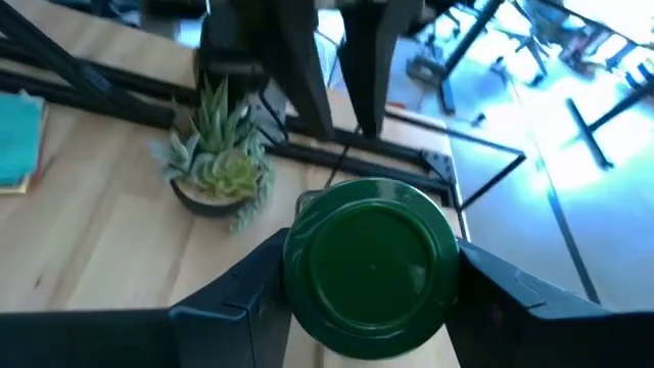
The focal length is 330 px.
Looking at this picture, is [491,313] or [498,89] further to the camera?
[498,89]

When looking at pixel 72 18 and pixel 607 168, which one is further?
pixel 607 168

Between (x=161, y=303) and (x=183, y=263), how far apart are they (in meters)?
0.04

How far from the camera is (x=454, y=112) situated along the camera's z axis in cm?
211.4

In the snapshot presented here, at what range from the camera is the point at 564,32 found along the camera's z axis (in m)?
2.49

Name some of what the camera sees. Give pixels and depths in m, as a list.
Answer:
- green-capped spice jar (370, 267): 0.080 m
- green cap (449, 276): 0.081 m

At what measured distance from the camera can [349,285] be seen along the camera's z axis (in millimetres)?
80

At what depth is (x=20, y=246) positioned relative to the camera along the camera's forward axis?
322 millimetres

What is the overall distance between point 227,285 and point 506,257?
5.871 ft

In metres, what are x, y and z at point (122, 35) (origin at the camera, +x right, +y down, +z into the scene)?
(-0.331, -0.234, 0.514)

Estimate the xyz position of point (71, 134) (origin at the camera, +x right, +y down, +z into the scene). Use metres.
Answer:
(-0.321, -0.061, 0.401)

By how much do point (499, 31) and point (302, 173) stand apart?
3033 mm

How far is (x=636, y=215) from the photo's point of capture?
2137 millimetres

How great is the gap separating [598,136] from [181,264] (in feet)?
10.41

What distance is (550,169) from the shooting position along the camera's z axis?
211.9cm

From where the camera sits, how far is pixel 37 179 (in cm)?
36.0

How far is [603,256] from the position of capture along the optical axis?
1.82 meters

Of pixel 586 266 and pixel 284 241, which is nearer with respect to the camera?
pixel 284 241
